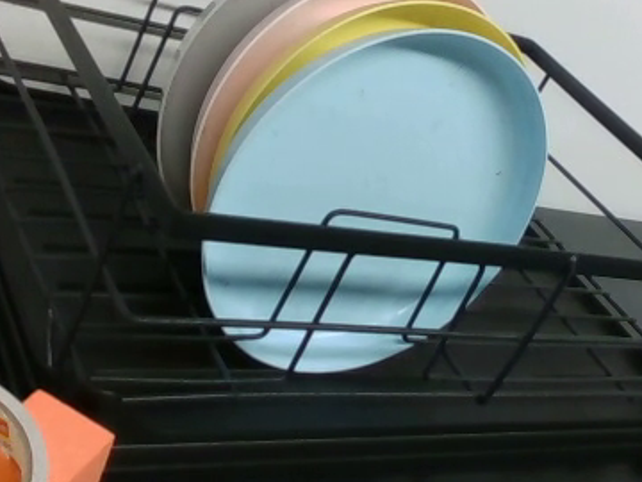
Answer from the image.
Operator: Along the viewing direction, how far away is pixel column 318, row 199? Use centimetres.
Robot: I'd estimate 55.1 centimetres.
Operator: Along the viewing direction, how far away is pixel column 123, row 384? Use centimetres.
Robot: I'd estimate 46.4 centimetres.
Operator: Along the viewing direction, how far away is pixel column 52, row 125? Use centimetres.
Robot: I'd estimate 66.3 centimetres.
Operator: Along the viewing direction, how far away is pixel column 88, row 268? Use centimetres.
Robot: I'd estimate 55.1 centimetres.
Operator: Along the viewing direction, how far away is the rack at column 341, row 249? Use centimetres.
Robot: I'd estimate 43.7 centimetres.
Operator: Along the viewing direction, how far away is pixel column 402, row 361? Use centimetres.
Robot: I'd estimate 60.2 centimetres.
